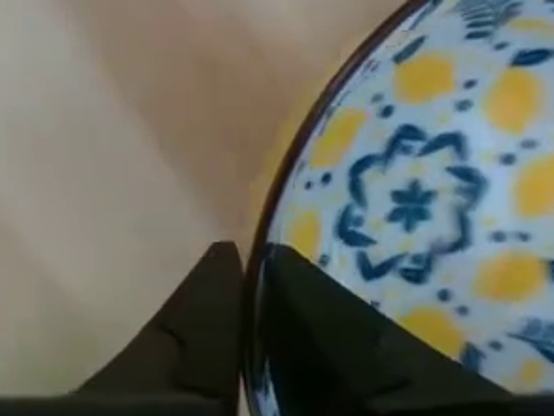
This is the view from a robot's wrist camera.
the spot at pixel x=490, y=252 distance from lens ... 0.159 m
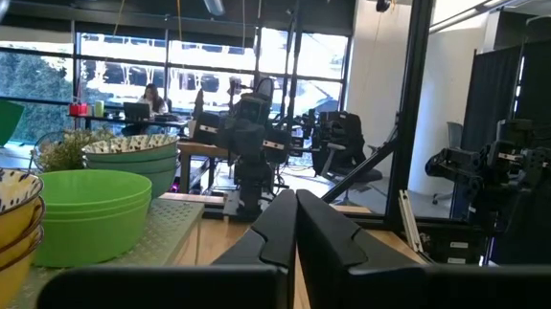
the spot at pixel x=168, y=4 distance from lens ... 3.993 m
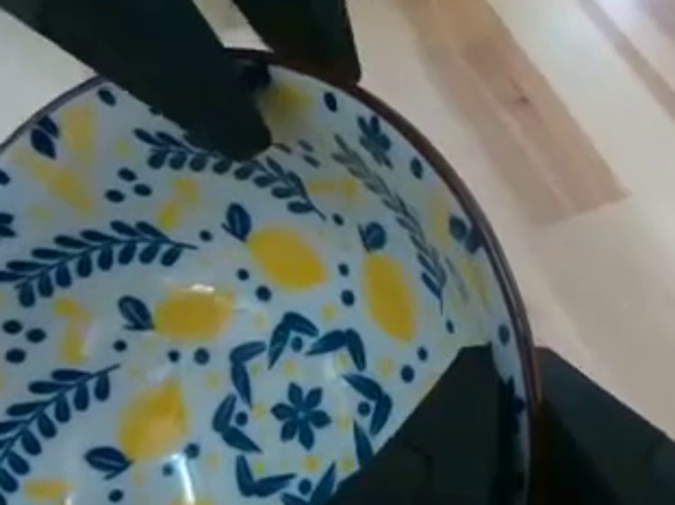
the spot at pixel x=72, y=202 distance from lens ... 0.148 m
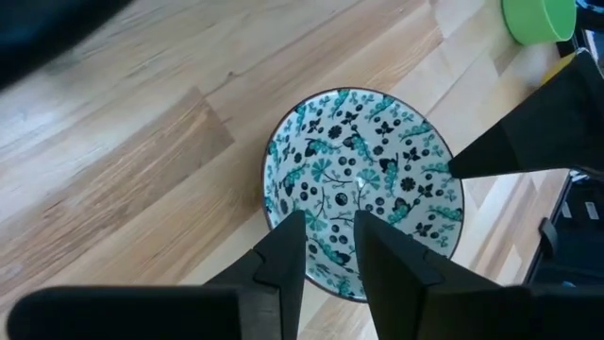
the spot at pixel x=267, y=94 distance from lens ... 0.208 m
